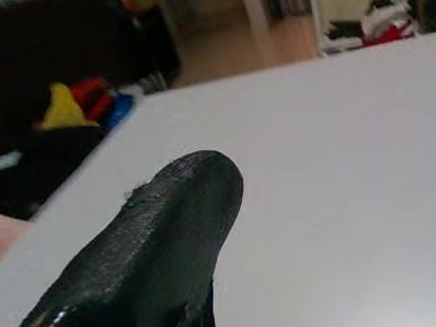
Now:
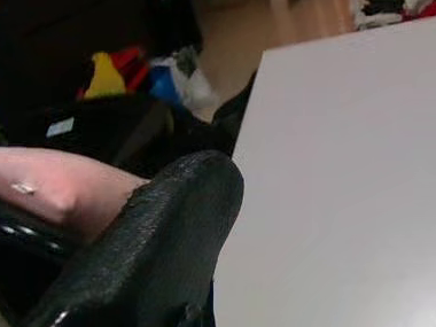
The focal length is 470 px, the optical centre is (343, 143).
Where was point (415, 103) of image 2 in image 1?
[245, 159]
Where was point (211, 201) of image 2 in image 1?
on the gripper
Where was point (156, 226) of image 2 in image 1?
on the gripper
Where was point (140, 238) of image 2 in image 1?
on the gripper
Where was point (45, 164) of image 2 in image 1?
out of view
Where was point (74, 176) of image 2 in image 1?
out of view
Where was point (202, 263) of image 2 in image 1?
on the gripper
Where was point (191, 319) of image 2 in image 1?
on the gripper
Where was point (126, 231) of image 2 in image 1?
on the gripper
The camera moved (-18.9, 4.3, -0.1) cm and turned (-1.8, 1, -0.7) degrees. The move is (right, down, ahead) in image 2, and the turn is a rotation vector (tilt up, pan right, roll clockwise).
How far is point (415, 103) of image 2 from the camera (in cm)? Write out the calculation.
Match in image 1: (245, 159)
Lens distortion: small
With the camera's turn undone = (245, 159) rotated by (1.8, -1, 0.7) degrees = (236, 143)
Shift in x = 236 - 415 = -179 px
Pixels from centre = 236 - 343 = -107 px
Depth = (focal length · move right - pixels from centre · move ahead) / shift = (470 · (-18.9) - (-107) · (-0.1)) / (-179) = (-8883 - 10.7) / (-179) = -8893.7 / (-179) = 49.7 cm
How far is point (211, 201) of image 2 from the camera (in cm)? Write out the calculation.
Match in image 1: it moves with the camera, so can't triangulate
Depth ≈ 8.6 cm
